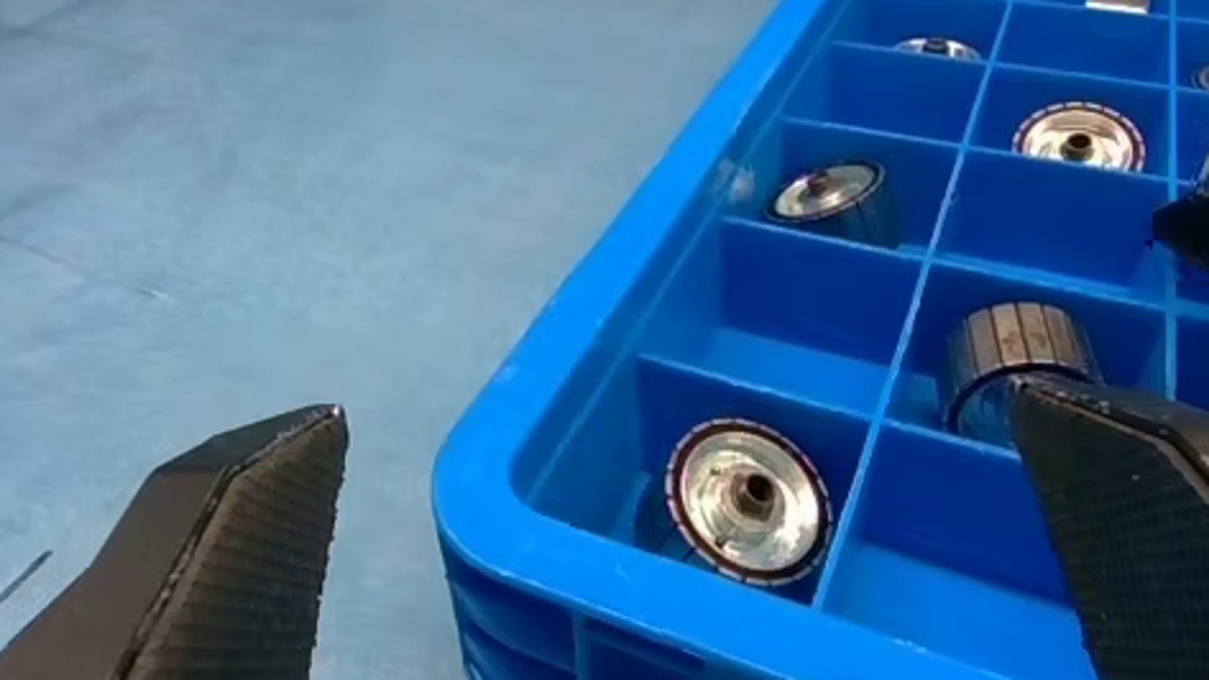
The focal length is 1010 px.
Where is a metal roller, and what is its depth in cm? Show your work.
Position in the image: (1003, 343)
Endpoints: (945, 408), (1075, 321)
Apparent size = sqrt((1075 - 945)^2 + (408 - 321)^2) = 156 px
Actual size: about 3.5 cm
Distance = focal length * actual size / apparent size = 1010 * 3.5 / 156 = 22.7 cm
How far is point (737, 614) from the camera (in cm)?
15.0
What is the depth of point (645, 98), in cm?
44.3
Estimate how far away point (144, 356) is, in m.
0.32
